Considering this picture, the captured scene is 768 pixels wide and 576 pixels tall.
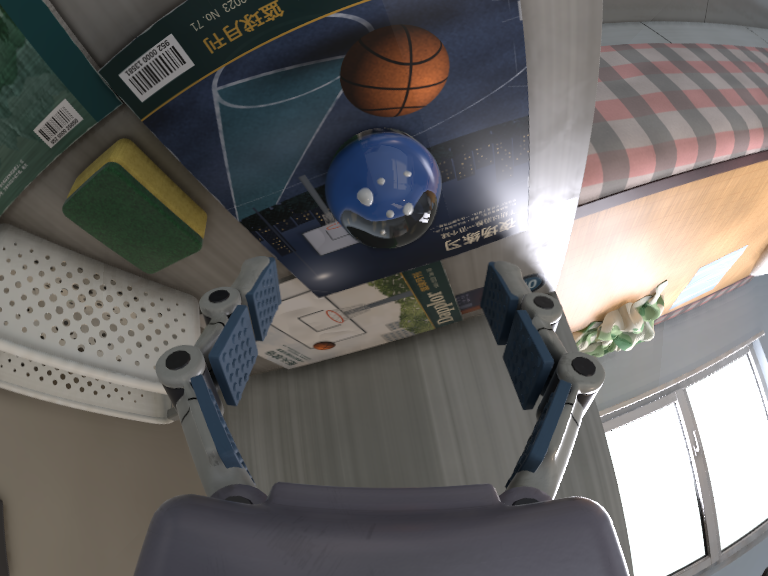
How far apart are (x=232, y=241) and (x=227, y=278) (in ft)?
0.187

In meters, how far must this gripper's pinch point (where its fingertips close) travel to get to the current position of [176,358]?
0.080

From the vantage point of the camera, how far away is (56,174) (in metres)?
0.169

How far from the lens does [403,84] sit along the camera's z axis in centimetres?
17.4

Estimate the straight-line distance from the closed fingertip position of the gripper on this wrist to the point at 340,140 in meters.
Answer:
0.112

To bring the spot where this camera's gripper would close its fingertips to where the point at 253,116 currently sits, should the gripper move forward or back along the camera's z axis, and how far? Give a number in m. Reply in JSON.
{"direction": "forward", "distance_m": 0.034}

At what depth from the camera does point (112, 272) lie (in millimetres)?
260

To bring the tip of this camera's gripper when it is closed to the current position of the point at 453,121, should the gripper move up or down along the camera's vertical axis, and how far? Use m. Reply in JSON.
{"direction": "up", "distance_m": 0.105}

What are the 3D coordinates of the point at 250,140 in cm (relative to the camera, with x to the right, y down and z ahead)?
(-7.8, -8.7, 18.8)

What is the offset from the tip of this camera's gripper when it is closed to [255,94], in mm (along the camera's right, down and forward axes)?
(-68, -105, 23)

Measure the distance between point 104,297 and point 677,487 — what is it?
4414 mm

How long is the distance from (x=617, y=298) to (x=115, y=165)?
1415 mm

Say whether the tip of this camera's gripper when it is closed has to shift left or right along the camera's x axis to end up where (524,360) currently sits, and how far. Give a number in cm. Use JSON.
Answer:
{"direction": "right", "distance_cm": 4.5}

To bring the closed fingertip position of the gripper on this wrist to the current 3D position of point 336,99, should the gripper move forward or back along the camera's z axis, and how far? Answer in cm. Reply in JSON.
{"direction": "forward", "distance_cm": 3.6}

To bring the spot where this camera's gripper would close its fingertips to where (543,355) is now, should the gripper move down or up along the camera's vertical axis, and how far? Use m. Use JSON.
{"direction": "down", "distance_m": 0.017}

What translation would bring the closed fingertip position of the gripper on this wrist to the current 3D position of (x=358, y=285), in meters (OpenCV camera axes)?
(-0.024, -0.005, 0.208)

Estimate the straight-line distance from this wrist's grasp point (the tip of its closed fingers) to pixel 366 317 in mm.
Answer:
288

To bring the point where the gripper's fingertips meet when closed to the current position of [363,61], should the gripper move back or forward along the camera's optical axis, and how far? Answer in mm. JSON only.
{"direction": "forward", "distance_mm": 19}

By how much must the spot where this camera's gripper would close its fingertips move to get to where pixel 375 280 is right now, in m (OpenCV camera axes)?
(-0.007, -0.009, 0.205)

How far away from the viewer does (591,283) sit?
963 mm
